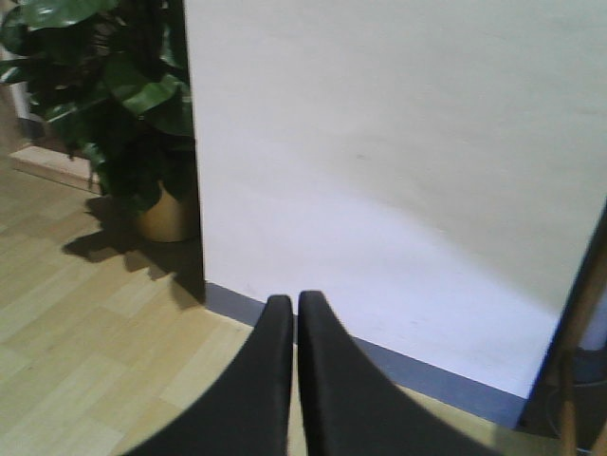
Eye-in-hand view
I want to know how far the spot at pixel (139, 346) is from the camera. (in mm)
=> 1081
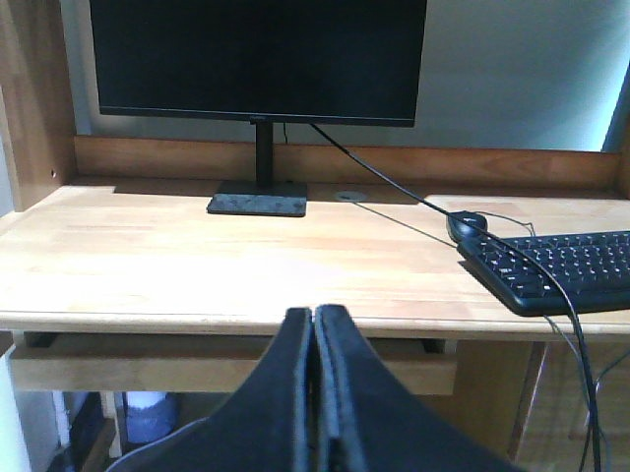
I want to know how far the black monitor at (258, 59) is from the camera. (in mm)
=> 816
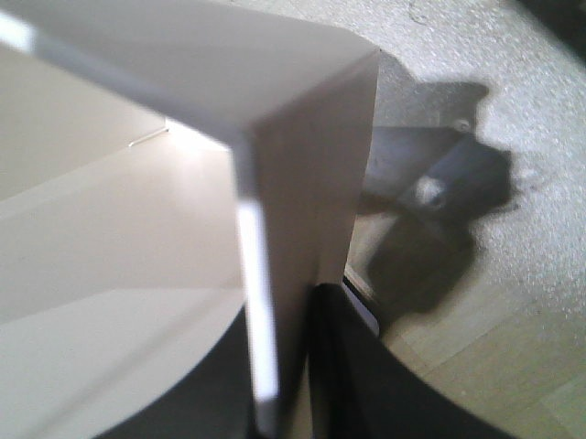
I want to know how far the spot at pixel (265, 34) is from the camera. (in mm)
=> 139
